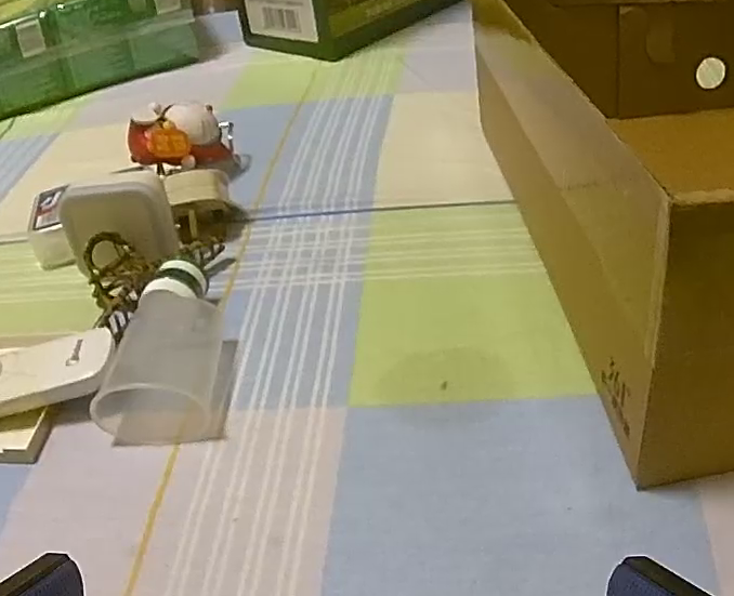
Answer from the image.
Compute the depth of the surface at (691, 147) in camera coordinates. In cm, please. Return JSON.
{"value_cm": 52.7}
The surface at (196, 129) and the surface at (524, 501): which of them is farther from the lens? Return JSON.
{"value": "surface at (196, 129)"}
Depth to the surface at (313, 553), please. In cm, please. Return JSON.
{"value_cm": 30.1}
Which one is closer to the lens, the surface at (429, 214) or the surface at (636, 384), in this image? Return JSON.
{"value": "surface at (636, 384)"}
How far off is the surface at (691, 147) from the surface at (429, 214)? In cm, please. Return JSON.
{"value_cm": 19.8}
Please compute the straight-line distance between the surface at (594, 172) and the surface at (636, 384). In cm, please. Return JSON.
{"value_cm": 8.2}
